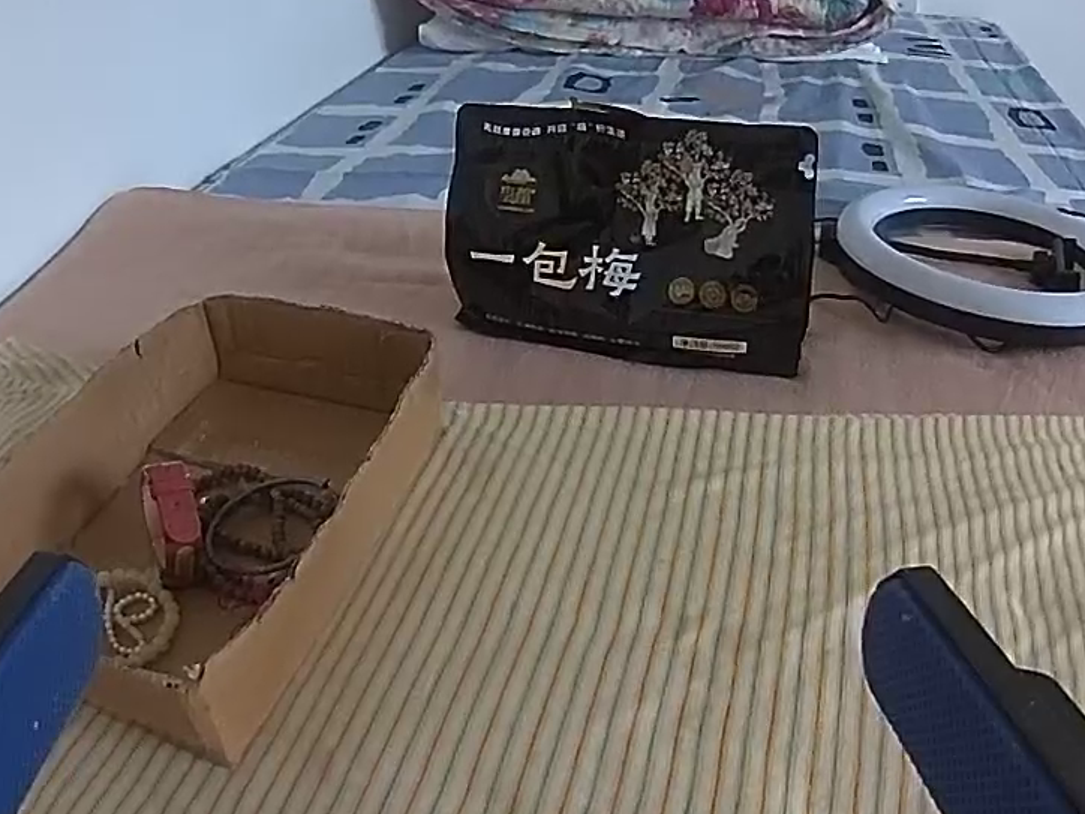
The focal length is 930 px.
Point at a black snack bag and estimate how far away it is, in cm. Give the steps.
Position in the image: (628, 234)
Endpoints: (447, 215), (812, 252)
Apparent span = sqrt((812 - 447)^2 + (252 - 215)^2) = 367 px
True span: about 23.4 cm
Distance from the camera = focal length * true span / apparent span = 930 * 23.4 / 367 = 59.3 cm
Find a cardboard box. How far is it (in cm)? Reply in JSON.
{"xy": [295, 390], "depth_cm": 55.6}
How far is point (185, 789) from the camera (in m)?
0.324
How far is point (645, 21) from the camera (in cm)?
126.3
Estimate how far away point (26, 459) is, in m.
0.428
